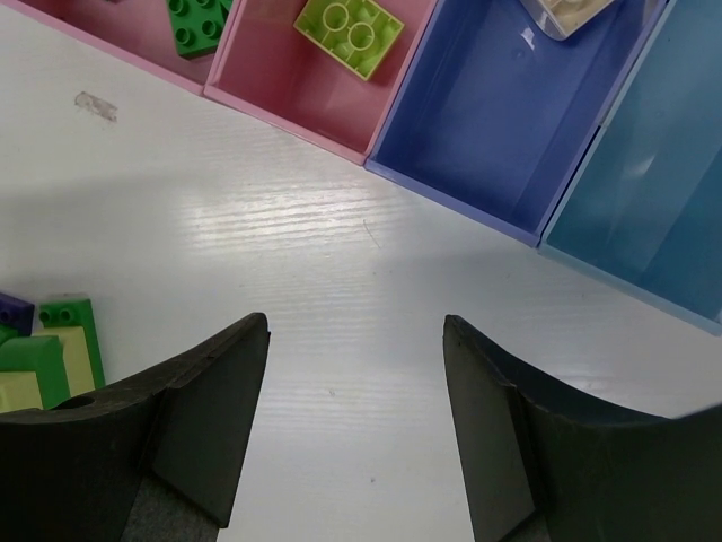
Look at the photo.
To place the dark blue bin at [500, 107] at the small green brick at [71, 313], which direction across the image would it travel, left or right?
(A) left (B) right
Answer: A
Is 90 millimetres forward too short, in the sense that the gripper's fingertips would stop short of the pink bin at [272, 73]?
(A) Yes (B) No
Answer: A
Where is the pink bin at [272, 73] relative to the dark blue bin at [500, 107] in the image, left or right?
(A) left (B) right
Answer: A
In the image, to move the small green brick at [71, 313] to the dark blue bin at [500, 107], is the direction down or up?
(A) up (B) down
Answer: A
